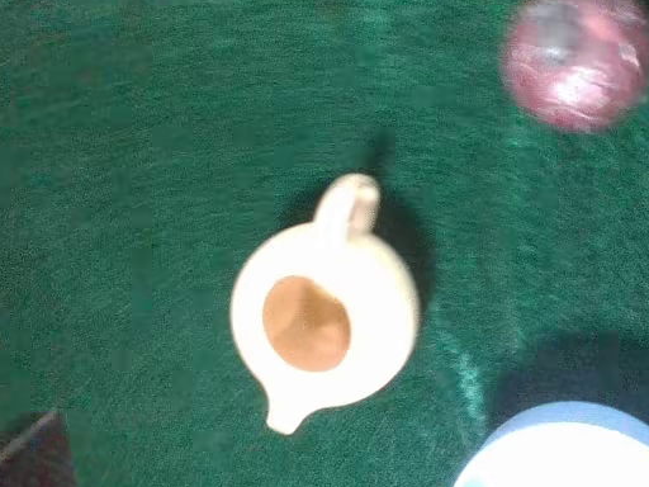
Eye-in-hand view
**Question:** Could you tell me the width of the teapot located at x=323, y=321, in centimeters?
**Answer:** 9.1 cm.

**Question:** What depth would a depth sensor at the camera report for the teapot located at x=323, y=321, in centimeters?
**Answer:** 36.2 cm.

